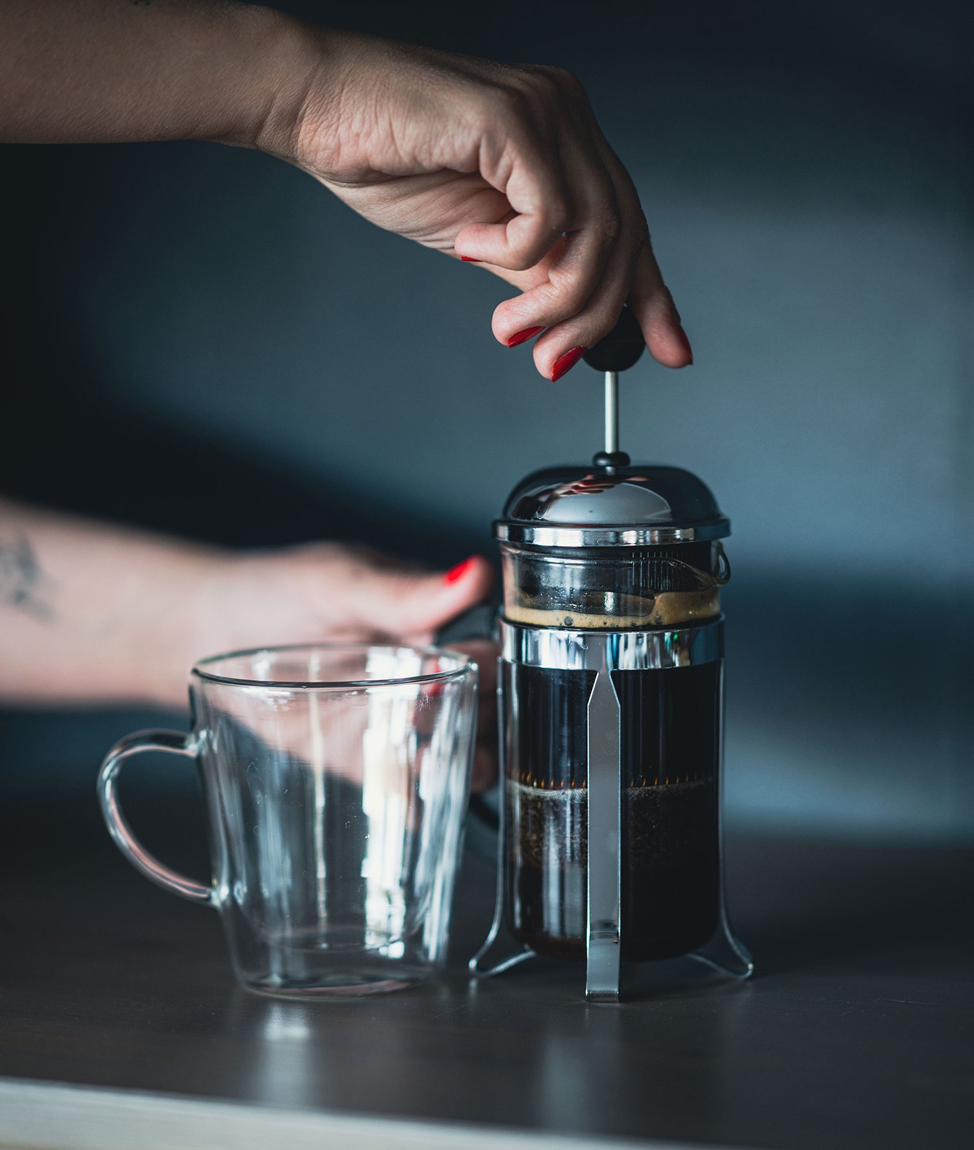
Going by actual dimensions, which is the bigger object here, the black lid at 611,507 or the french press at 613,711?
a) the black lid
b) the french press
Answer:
b
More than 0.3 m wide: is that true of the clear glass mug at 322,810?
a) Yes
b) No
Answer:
b
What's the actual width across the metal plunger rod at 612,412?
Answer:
0.004 m
